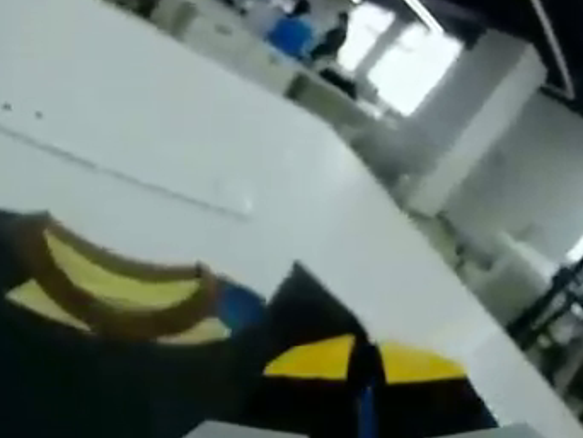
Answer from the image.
Give the depth of the spot at (x=135, y=237) relative to the camera. In centimeters, please. Just the number. 24.5
Give the depth of the spot at (x=111, y=186) relative to the camera. In centimeters, please. Just the number. 26.8
Give the depth of the spot at (x=142, y=282) relative to the camera. In centimeters, please. Just the number. 21.2
Give the depth of the spot at (x=558, y=169) relative to the camera. In centimeters, please. Just the number. 367.0
Give the depth of the spot at (x=263, y=106) relative to the camera. In centimeters, please. Just the number. 76.2
